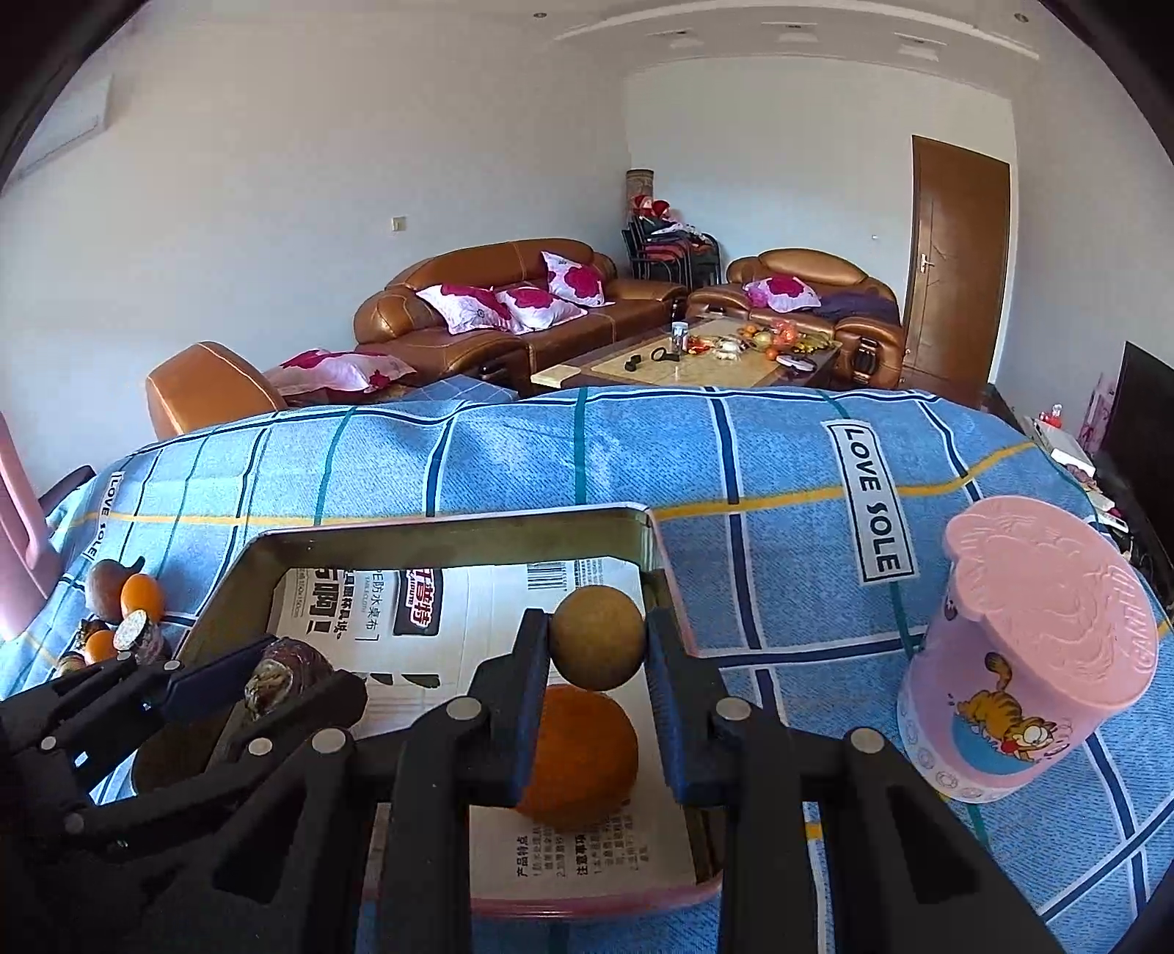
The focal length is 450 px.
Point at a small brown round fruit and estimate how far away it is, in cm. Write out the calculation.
Location: (599, 639)
Edge pixels: (549, 638), (646, 638)
Size in pixels = 646 - 549 = 97 px
True size ~ 2.4 cm
Depth = focal length * true size / size in pixels = 450 * 2.4 / 97 = 11.1 cm
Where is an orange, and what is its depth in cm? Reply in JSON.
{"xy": [588, 764], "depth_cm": 11.0}
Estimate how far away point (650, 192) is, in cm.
347.1
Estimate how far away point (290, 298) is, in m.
1.75
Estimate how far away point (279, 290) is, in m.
1.68
